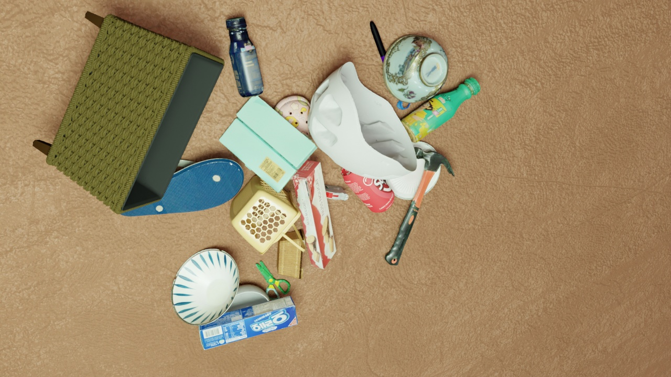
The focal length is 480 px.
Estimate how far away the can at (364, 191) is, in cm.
118.2
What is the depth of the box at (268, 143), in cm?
104.4
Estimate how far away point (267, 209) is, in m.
1.012
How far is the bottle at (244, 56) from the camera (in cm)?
100.4
